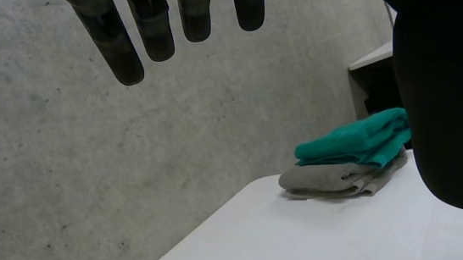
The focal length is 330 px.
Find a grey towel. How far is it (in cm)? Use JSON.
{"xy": [345, 179], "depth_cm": 59.3}
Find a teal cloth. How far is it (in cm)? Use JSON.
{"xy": [370, 141], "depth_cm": 58.4}
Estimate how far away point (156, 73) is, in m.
0.81
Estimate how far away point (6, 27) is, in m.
0.58
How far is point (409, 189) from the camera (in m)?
0.56
